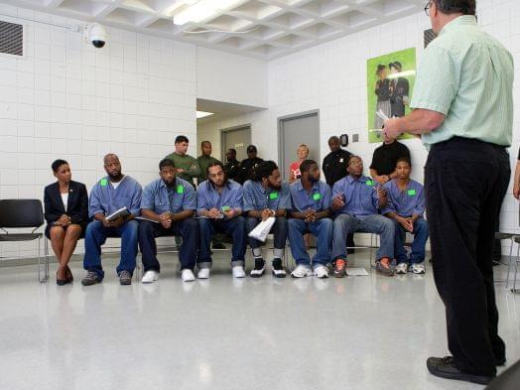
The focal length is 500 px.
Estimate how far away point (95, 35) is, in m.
6.547
